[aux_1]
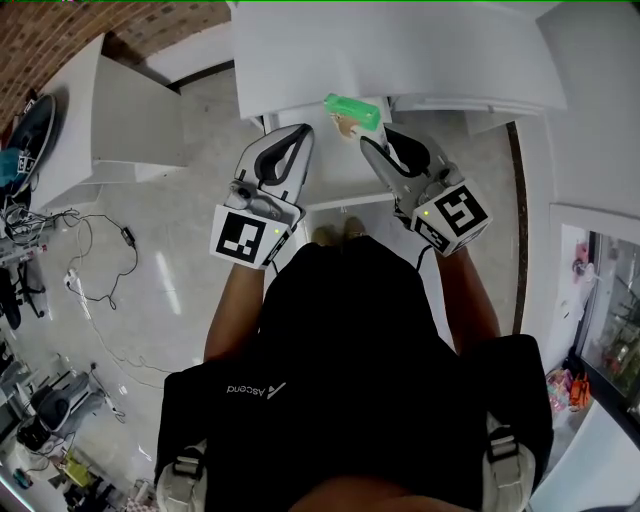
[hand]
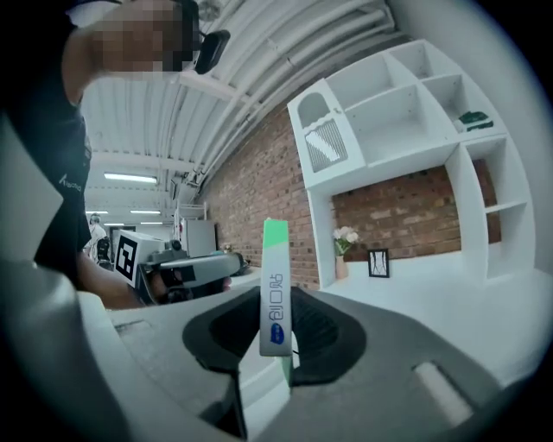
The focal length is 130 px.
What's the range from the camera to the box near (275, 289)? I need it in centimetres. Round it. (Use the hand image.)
In camera coordinates, the box near (275, 289) has a depth of 10 cm.
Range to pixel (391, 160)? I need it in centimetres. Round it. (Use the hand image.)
The distance from the camera to pixel (391, 160) is 40 cm.
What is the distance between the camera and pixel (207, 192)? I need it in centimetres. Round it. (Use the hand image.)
In camera coordinates, pixel (207, 192) has a depth of 298 cm.
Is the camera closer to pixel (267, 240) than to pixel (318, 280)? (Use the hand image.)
Yes.
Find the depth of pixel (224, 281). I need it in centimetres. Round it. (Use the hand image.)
The estimated depth of pixel (224, 281) from the camera is 17 cm.
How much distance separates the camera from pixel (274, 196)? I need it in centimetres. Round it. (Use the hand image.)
Relative to the camera, pixel (274, 196) sits at a depth of 135 cm.
